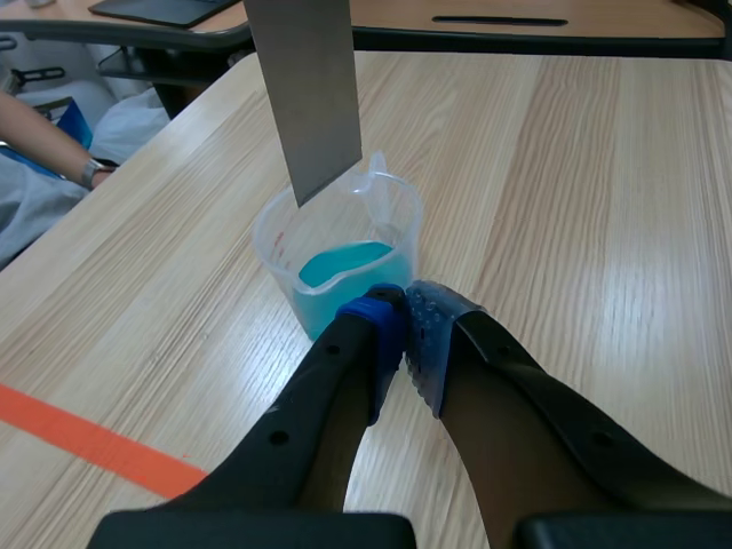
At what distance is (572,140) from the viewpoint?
1.319 feet

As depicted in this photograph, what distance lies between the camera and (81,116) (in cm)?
181.0

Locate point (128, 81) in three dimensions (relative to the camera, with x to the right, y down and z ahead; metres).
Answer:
(-1.050, -0.883, 1.944)

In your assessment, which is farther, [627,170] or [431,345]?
[627,170]

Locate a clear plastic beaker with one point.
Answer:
(278,244)

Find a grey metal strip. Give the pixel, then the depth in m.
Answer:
[305, 93], 0.178 m

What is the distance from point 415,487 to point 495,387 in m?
0.169

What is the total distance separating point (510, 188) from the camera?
0.370 meters

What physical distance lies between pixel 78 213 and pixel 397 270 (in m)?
0.365

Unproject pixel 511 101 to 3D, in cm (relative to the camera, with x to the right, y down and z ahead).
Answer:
(14.6, -18.7, 45.8)

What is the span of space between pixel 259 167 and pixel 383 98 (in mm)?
164

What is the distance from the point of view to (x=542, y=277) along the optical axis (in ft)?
1.005

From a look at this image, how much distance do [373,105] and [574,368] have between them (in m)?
0.353

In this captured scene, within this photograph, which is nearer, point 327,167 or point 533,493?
point 533,493

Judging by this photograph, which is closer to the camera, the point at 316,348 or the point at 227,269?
the point at 316,348

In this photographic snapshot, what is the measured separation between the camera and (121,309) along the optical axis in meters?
0.341

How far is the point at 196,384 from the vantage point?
11.33 inches

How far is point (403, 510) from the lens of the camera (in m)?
0.223

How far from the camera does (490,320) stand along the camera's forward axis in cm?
10.0
